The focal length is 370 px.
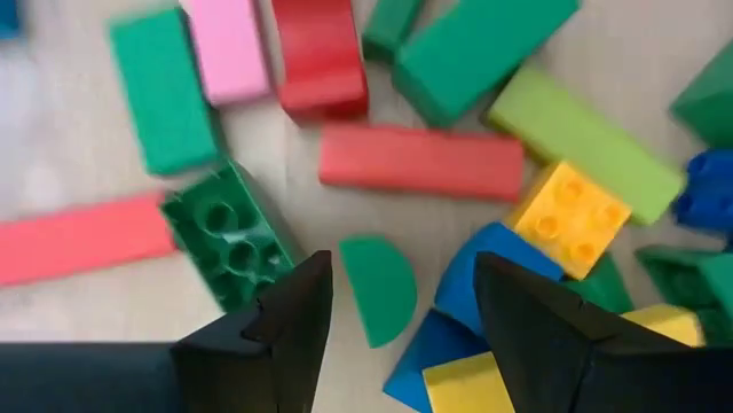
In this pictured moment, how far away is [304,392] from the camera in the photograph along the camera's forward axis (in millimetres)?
76

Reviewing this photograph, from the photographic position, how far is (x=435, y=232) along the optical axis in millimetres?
151

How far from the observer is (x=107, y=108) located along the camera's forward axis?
0.494 feet

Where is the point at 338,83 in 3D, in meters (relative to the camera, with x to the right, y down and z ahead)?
(-0.010, -0.041, 0.121)

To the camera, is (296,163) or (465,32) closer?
(465,32)

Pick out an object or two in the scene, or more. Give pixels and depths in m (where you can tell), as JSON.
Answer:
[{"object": "blue block", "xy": [459, 285], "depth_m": 0.131}, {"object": "green half-round block", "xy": [378, 288]}, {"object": "studded green brick", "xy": [230, 234], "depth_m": 0.132}]

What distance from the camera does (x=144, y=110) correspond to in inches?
5.31

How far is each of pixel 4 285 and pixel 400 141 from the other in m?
0.158

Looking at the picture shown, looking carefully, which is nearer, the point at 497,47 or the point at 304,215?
the point at 497,47

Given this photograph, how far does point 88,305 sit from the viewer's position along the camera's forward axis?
15.1 cm

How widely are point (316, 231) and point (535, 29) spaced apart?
107 millimetres

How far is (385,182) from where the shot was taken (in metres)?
0.138

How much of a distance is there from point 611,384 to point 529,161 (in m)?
0.107

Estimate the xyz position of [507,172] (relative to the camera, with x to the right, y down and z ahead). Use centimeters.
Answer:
(5.1, -1.4, 13.7)

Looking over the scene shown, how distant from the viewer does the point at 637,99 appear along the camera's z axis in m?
0.151

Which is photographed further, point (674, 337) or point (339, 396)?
point (339, 396)

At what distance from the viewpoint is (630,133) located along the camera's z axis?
0.151 m

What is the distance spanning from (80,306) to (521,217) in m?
0.179
